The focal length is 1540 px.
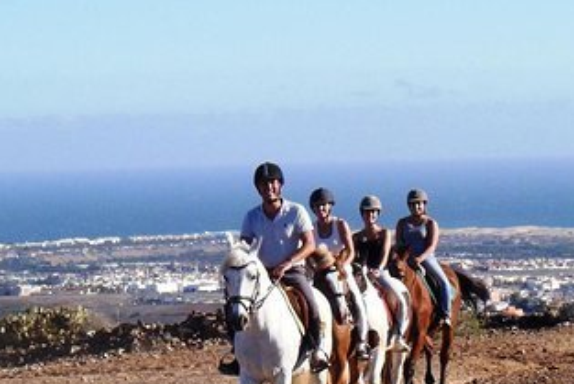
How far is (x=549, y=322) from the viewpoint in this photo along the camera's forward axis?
28738mm

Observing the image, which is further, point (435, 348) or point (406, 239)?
point (435, 348)

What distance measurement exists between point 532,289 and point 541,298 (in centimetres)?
980

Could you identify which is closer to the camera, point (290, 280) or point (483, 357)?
point (290, 280)

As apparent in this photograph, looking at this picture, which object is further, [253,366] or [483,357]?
[483,357]

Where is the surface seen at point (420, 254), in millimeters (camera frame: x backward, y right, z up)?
(-18488, 1611, -752)

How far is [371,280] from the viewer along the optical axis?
1692 centimetres

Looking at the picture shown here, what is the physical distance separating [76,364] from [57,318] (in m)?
6.37

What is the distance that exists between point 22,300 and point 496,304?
27.5 meters

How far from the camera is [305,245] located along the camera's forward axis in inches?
579

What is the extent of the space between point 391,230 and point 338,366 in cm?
294

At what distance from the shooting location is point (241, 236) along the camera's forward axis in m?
14.9

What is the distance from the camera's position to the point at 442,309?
732 inches

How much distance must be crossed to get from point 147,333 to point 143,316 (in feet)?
47.4

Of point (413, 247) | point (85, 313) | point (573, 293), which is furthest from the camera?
point (573, 293)

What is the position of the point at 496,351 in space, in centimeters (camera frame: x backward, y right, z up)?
(-2384, 326, -249)

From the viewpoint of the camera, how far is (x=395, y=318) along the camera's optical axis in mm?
17124

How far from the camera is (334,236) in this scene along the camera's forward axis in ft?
53.1

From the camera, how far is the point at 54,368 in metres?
24.4

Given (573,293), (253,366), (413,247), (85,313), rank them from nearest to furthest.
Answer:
(253,366), (413,247), (85,313), (573,293)

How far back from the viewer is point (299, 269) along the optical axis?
15012 mm

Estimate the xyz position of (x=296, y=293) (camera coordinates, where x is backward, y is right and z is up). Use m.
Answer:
(-14.72, 0.09, -0.96)

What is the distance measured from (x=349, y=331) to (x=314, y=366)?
1.04m
